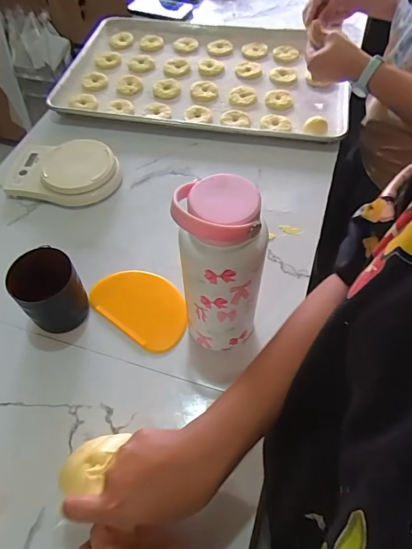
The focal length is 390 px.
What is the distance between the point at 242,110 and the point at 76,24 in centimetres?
96.8

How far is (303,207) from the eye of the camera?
26.55 inches

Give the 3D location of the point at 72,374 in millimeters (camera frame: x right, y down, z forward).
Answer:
(-174, 130, 502)

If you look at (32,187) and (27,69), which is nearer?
(32,187)

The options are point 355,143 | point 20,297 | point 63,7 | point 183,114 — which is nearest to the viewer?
point 20,297

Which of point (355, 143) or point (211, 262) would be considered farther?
point (355, 143)

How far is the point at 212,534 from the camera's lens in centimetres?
40.8

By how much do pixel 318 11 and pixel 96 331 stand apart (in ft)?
2.254

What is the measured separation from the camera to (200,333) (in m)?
0.499

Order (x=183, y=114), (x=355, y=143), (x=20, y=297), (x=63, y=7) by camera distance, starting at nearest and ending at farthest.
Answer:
(x=20, y=297)
(x=183, y=114)
(x=355, y=143)
(x=63, y=7)

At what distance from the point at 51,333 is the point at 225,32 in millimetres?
847

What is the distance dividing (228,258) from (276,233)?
0.290m

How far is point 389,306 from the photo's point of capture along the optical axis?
19.5 centimetres

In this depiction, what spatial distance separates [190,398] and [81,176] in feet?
1.365

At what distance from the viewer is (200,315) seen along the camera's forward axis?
1.501ft

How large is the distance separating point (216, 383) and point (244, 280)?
0.176 m

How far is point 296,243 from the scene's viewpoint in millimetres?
623

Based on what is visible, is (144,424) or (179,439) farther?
(144,424)

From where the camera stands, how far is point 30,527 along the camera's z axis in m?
0.406

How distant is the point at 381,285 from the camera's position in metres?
0.205

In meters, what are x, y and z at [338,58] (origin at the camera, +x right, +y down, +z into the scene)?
(0.217, -0.354, 0.670)

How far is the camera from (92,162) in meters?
0.683

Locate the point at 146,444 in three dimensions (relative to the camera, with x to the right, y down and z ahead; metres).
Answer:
(-0.050, 0.142, 0.321)
